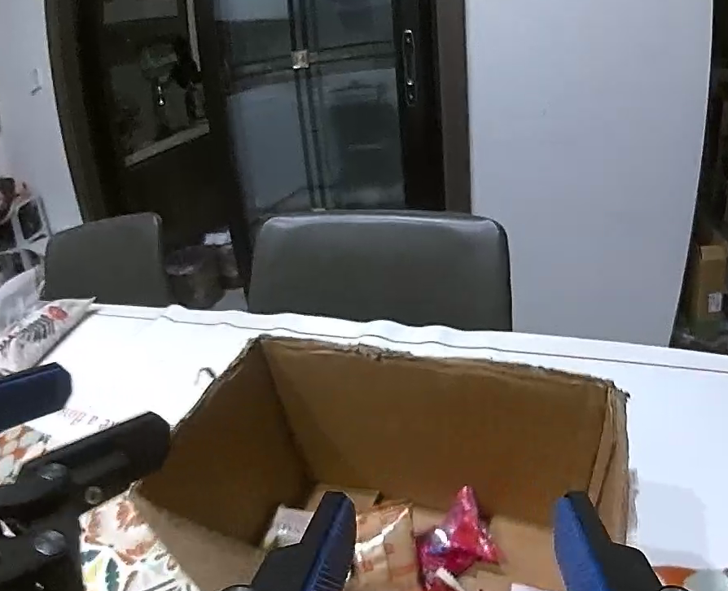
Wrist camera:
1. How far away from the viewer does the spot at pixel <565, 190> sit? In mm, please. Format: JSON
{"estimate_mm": 1190}
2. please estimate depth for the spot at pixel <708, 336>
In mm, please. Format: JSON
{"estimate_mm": 1217}
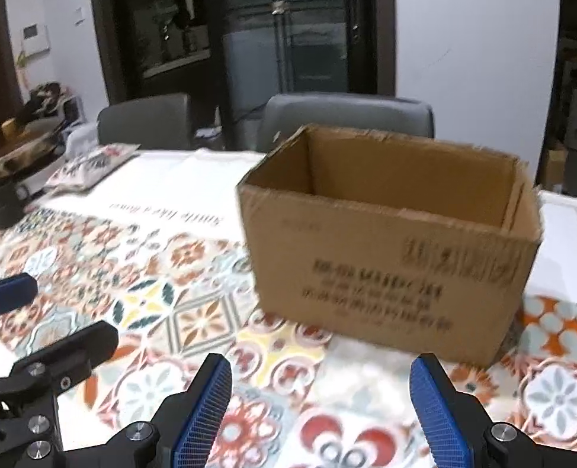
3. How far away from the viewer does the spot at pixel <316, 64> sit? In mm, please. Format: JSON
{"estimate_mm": 1441}
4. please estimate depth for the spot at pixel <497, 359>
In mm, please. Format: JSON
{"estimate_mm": 287}
